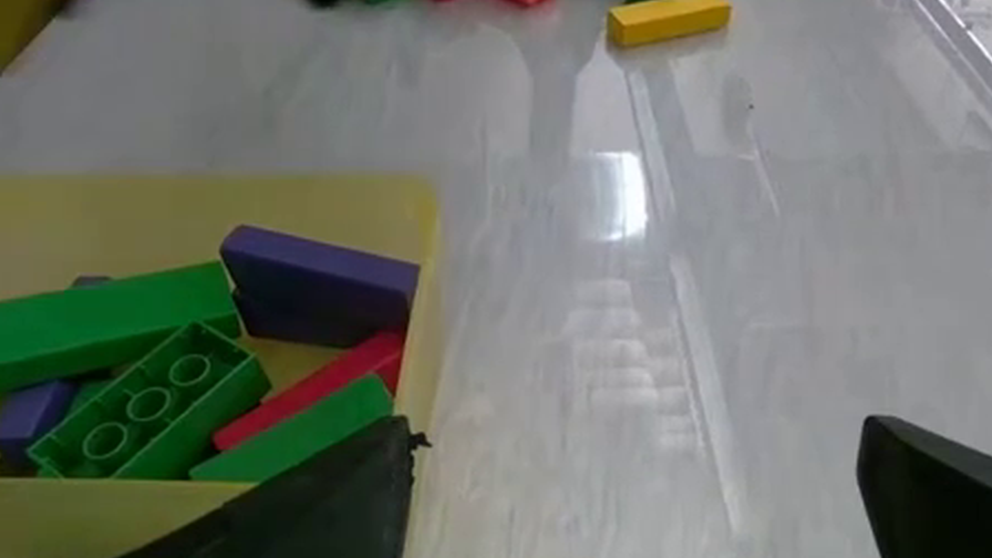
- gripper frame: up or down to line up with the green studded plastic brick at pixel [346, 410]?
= down
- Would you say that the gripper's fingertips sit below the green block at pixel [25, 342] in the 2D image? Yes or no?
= Yes.
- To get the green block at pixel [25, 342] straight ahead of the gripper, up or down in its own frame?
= down
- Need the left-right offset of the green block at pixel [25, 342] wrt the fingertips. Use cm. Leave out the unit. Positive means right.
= -19.3
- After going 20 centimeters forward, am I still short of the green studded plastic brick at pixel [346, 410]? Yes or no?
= No.
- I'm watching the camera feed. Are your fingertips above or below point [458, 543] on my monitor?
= Above.
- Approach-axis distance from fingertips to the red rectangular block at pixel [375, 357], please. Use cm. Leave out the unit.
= 14.6
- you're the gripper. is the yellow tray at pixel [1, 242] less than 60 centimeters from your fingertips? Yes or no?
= Yes.
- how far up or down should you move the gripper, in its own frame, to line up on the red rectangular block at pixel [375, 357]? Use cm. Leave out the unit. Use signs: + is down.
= 4.3
